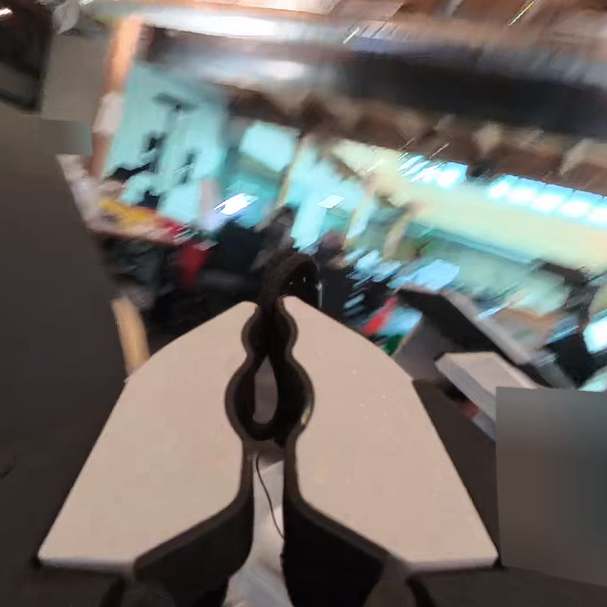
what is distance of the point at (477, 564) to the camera 6.1 centimeters
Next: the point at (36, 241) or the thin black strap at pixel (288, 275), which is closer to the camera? the thin black strap at pixel (288, 275)
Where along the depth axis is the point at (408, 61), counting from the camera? 444.6 centimeters
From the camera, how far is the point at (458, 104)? 428.2 centimeters
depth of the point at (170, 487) 6.9 centimeters
